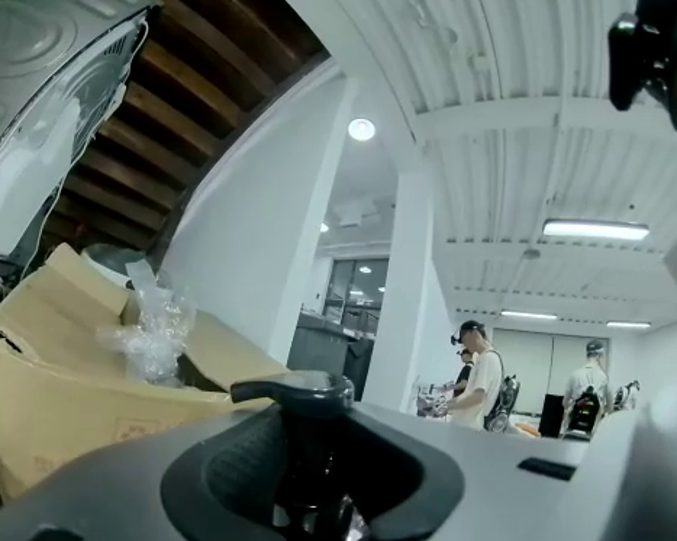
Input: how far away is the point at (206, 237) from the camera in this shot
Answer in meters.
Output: 1.210
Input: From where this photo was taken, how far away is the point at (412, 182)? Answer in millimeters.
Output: 1683
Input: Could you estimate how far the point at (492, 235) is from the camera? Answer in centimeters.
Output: 258.6
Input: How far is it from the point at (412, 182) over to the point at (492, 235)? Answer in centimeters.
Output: 166.7
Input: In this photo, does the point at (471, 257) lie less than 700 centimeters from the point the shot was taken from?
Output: yes
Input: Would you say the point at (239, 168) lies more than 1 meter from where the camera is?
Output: yes
